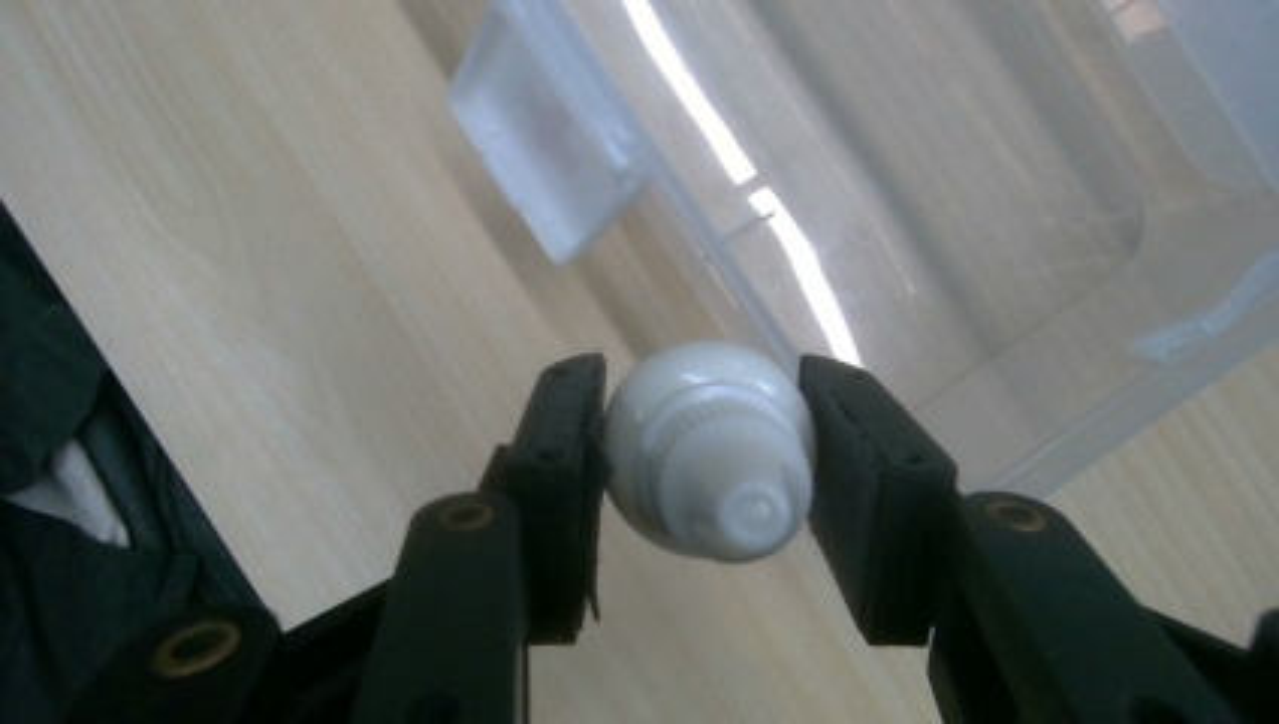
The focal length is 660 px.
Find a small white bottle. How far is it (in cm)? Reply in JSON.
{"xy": [707, 423], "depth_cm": 8.1}
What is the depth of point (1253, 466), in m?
0.273
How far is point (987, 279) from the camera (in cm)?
27.0
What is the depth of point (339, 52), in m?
0.263
